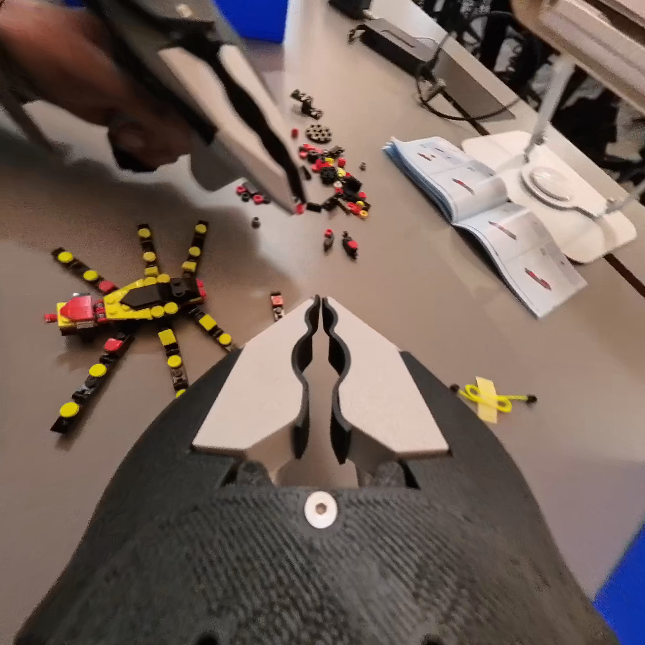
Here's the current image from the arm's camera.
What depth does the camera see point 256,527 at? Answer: 47 millimeters
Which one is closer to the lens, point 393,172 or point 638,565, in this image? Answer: Point 638,565
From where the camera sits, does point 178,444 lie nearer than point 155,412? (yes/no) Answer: Yes
